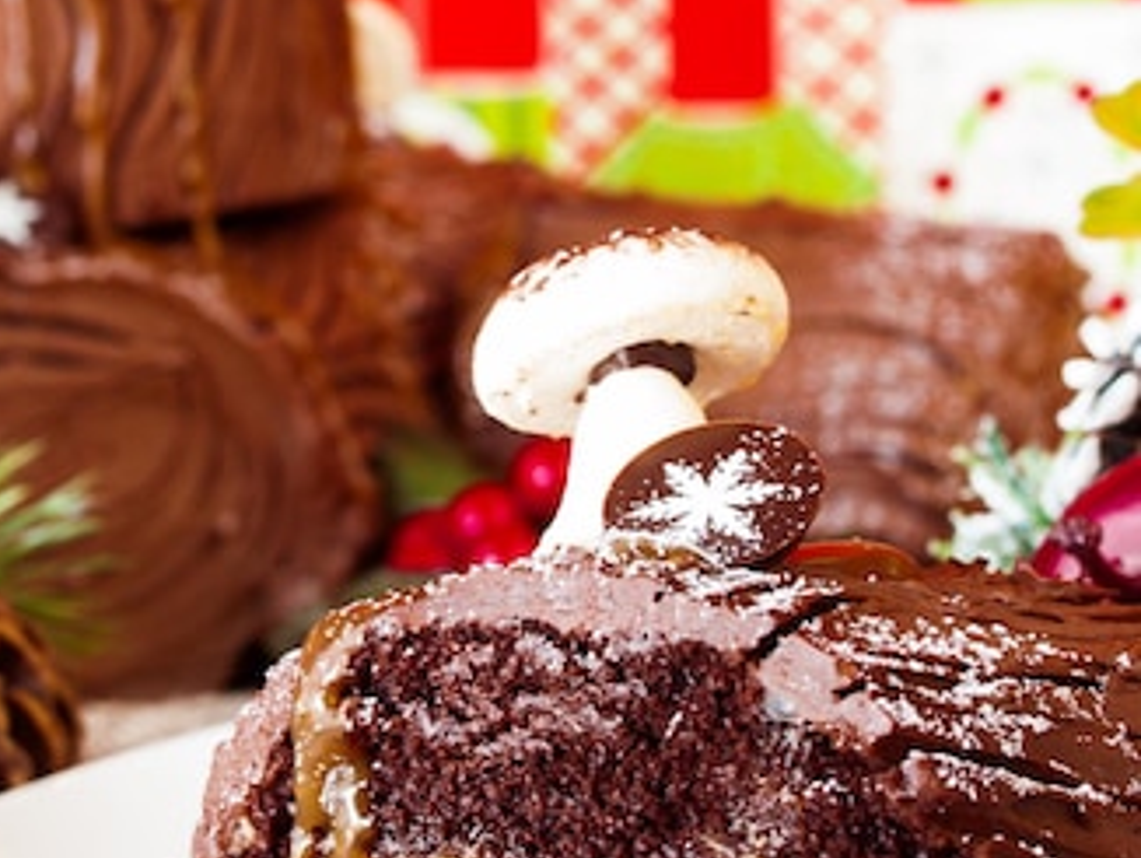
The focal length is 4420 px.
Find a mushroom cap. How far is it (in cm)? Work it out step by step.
Position in the image: (628, 316)
Edge pixels: (474, 358), (782, 281)
Span in pixels = √((782 − 474)² + (358 − 281)²) = 317 px
Real span ≈ 3.7 cm
Depth = focal length × real span ÷ span in pixels = 4420 × 3.7 ÷ 317 = 51.6 cm
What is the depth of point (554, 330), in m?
0.512
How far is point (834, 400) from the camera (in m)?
0.823
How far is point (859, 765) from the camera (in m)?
0.481
